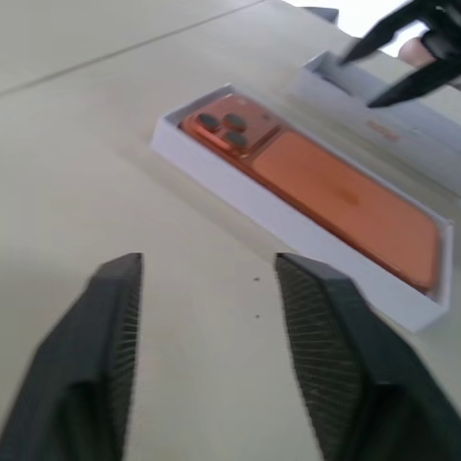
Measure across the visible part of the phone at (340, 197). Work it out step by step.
True span: about 16.2 cm
Opposite edges: (205, 108), (437, 262)
Span in the image = sqrt((437 - 205)^2 + (262 - 108)^2) = 278 px
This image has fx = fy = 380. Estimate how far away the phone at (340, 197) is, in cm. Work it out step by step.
Distance = focal length * true span / span in the image = 380 * 16.2 / 278 = 22.1 cm
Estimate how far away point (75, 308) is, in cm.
7.2
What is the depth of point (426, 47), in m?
0.280
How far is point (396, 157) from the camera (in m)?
0.342
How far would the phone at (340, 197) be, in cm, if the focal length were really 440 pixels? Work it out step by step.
Distance = focal length * true span / span in the image = 440 * 16.2 / 278 = 25.6 cm
